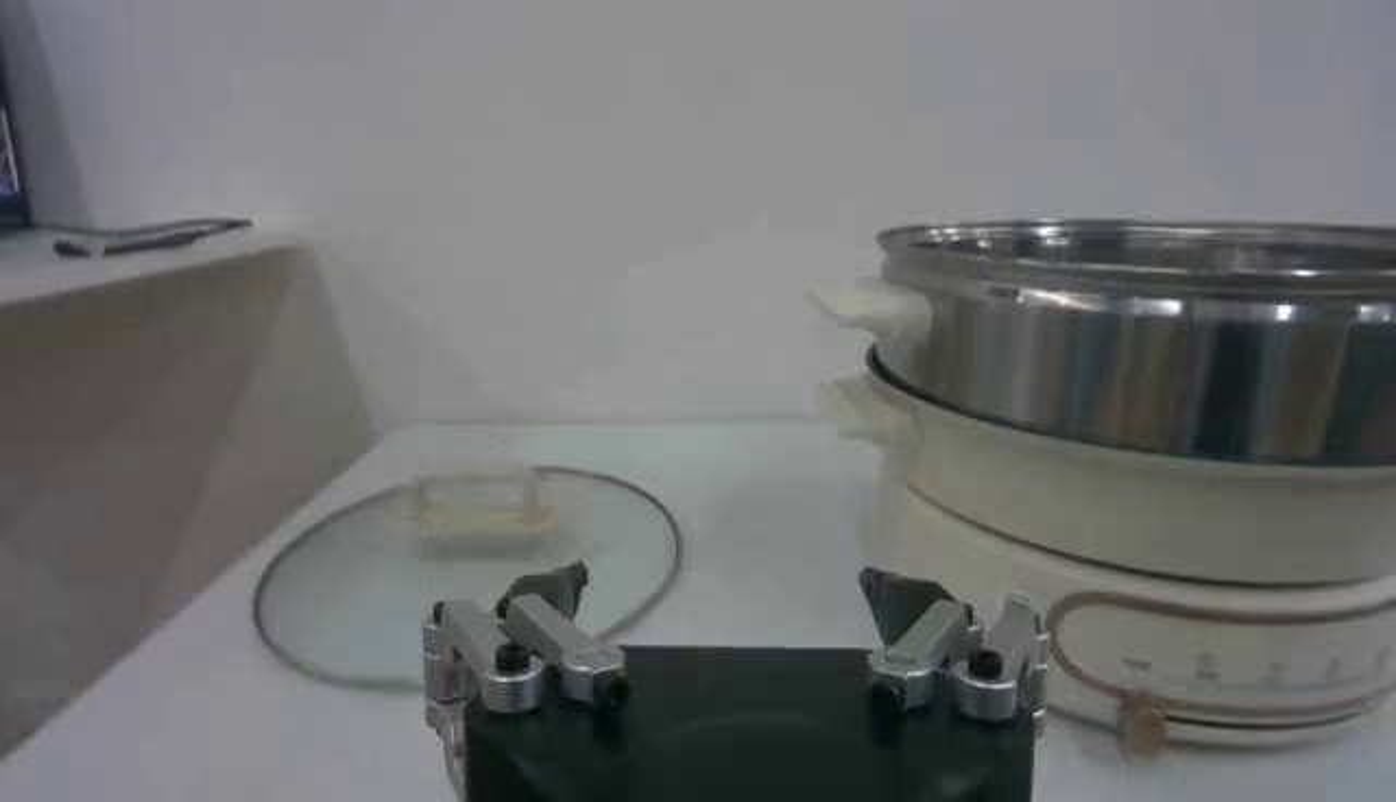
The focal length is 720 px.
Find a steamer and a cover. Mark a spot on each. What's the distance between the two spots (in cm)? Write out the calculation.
Steamer: at (1137, 391), depth ≈ 28.2 cm
Cover: at (470, 563), depth ≈ 49.9 cm
Gap across the image ≈ 35.3 cm
Depth gap = 49.9 − 28.2 = 21.7 cm
Total distance = √(gap across the image² + depth gap²) = √(35.3² + 21.7²) = 41.4 cm
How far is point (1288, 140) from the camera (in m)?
0.667
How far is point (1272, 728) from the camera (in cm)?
31.2
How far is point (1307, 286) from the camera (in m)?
0.262
